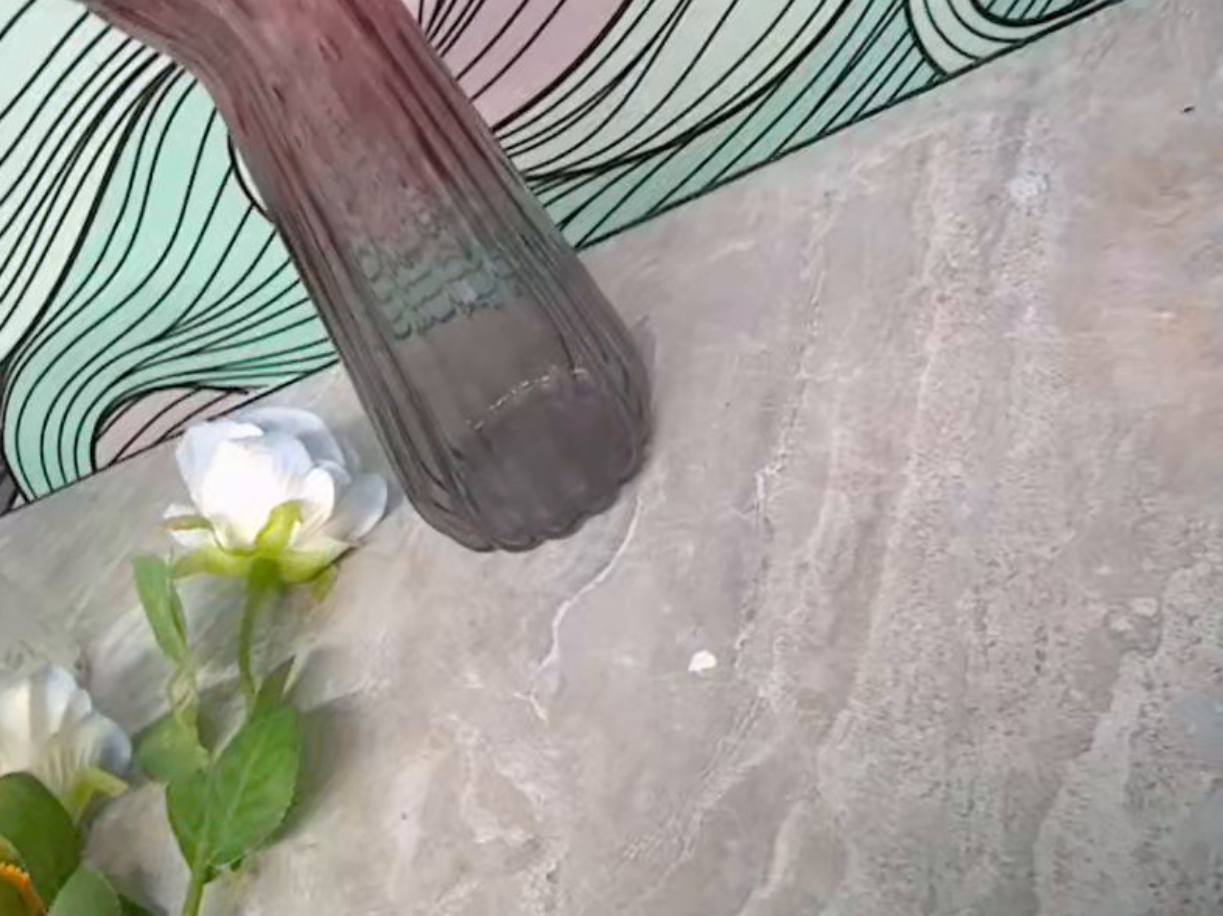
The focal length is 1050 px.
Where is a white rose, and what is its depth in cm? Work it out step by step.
Location: (263, 458)
Edges: (177, 445), (370, 528)
Apparent size = sqrt((370 - 177)^2 + (528 - 445)^2) = 210 px
Physical size: about 8.2 cm
Distance = focal length * physical size / apparent size = 1050 * 8.2 / 210 = 41.0 cm
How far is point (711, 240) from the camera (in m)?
0.46
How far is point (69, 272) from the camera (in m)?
0.55
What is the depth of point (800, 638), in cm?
31.8
